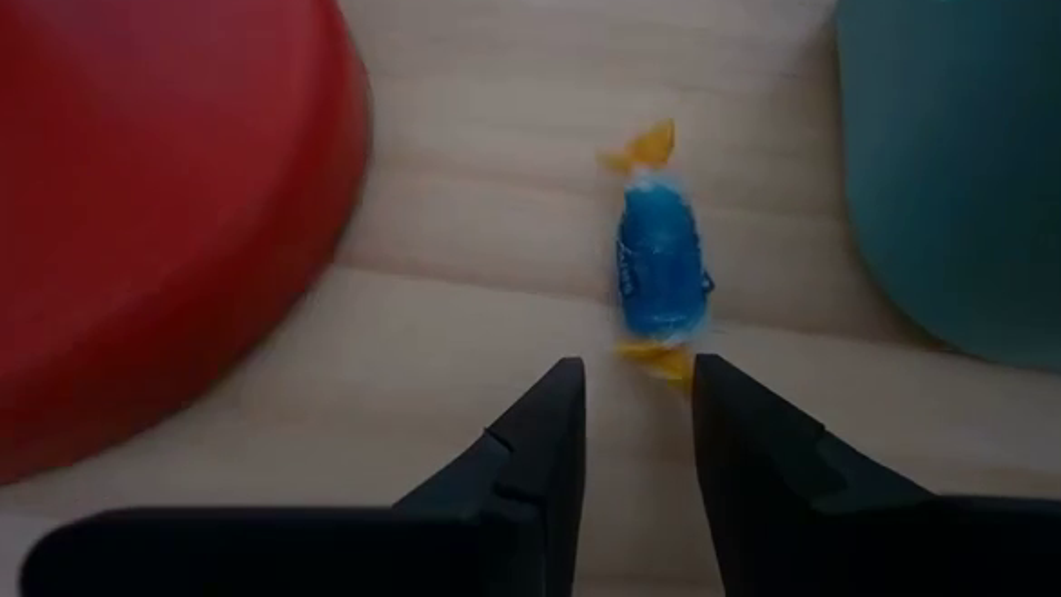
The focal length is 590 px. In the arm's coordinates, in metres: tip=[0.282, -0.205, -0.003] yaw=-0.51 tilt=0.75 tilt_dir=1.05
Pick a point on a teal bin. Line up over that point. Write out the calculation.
Teal bin: at (1002, 144)
Spot straight below the gripper: (621, 387)
Error right in the picture ≈ 0.052 m
Error up in the picture ≈ 0.027 m
Picture right, in the arm's axes = (cos(yaw), sin(yaw)) = (cos(-0.51), sin(-0.51)) = (0.873, -0.488)
Picture up, in the arm's axes = (-sin(yaw), cos(yaw)) = (0.488, 0.873)
Move = error right * picture right + error up * picture up = 0.052 * (0.873, -0.488) + 0.027 * (0.488, 0.873) = (0.059, -0.002) m
Target = tip + move = (0.282, -0.205) + (0.059, -0.002) = (0.341, -0.207) m
Length of the move = sqrt(0.059^2 + (-0.002)^2) = 0.059 m
Lined up before the move (within 0.02 m)? 0.059 >= 0.02, so no
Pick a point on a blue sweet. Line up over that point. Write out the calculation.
Blue sweet: at (662, 274)
Spot straight below the gripper: (621, 387)
Error right in the picture ≈ 0.008 m
Error up in the picture ≈ 0.022 m
Picture right, in the arm's axes = (cos(yaw), sin(yaw)) = (cos(-0.51), sin(-0.51)) = (0.873, -0.488)
Picture up, in the arm's axes = (-sin(yaw), cos(yaw)) = (0.488, 0.873)
Move = error right * picture right + error up * picture up = 0.008 * (0.873, -0.488) + 0.022 * (0.488, 0.873) = (0.018, 0.015) m
Target = tip + move = (0.282, -0.205) + (0.018, 0.015) = (0.300, -0.190) m
Length of the move = sqrt(0.018^2 + 0.015^2) = 0.023 m
Lined up before the move (within 0.02 m)? 0.023 >= 0.02, so no
